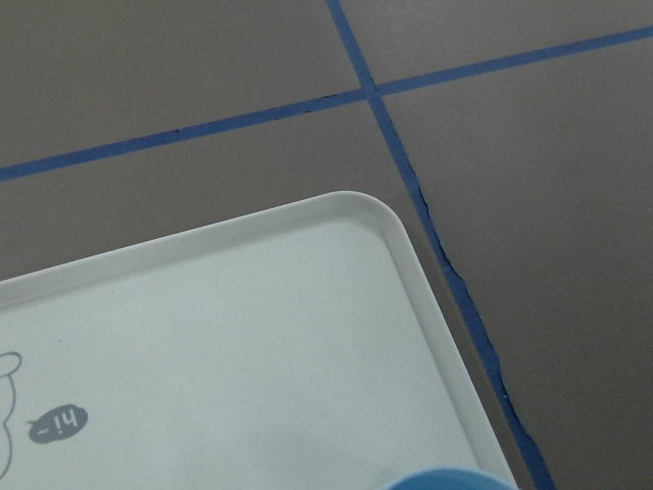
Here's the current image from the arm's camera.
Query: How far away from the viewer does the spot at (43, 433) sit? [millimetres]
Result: Roughly 234mm from the viewpoint.
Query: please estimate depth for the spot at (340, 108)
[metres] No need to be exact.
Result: The spot at (340, 108) sits about 0.32m away.
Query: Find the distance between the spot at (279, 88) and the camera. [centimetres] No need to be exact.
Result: 32cm.
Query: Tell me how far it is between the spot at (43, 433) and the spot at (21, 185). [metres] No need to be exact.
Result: Just about 0.15m.
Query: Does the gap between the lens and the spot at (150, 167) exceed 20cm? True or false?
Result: true
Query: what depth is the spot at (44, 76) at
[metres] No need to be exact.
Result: 0.32m, roughly.
